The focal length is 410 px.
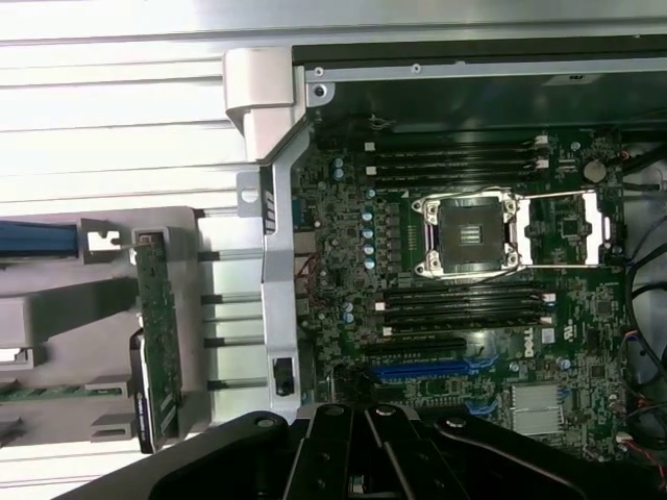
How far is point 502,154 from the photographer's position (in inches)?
14.08

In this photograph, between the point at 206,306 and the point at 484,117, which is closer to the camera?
the point at 484,117

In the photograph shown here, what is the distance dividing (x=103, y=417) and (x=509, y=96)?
0.41 meters

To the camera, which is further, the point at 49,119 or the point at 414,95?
the point at 49,119

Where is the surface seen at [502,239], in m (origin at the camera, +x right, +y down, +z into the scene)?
(0.150, -0.014, 0.360)

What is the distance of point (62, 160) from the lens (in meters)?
0.37

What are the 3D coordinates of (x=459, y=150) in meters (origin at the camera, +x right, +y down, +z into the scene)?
(0.110, -0.091, 0.358)

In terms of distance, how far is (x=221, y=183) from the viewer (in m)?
0.37

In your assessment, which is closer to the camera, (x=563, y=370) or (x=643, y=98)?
(x=643, y=98)

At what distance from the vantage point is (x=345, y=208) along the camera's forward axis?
1.176ft

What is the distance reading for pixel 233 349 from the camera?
1.240ft

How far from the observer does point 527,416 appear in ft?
1.19

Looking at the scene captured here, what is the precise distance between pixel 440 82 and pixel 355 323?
8.38 inches

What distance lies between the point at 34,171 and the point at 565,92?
0.44m

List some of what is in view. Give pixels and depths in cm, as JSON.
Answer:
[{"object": "gpu", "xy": [159, 322], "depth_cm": 31.8}, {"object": "motherboard", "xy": [344, 219], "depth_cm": 35.9}, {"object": "open processor socket", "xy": [469, 234], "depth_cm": 36.1}]

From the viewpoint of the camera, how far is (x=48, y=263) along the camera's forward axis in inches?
14.36

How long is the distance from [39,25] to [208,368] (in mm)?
346

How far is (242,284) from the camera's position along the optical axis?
37.7 cm
